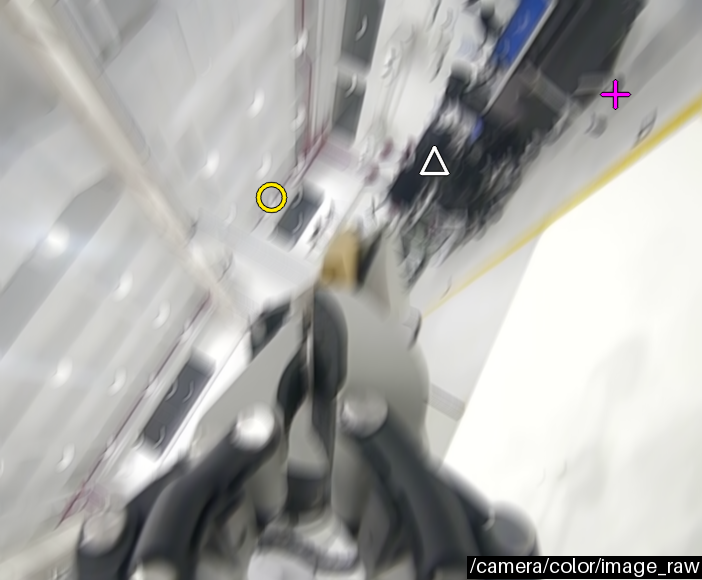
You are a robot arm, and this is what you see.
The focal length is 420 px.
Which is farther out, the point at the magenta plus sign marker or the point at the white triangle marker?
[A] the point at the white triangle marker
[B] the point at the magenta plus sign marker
[A]
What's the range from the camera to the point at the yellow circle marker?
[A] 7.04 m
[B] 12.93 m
[A]
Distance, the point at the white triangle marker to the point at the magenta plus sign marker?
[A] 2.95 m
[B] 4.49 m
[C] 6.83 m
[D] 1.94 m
[D]
